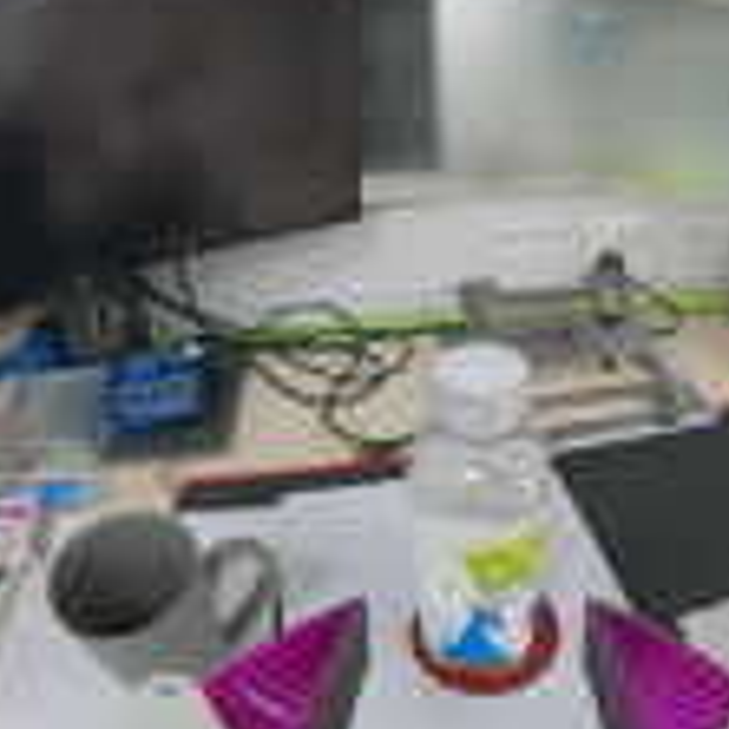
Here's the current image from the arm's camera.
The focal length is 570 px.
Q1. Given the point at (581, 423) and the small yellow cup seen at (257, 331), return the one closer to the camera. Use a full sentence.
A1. No small yellow cup in view, so I can't say.

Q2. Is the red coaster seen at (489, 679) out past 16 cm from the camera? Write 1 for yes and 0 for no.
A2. 1

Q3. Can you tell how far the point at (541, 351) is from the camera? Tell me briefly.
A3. 50.8 cm or so.

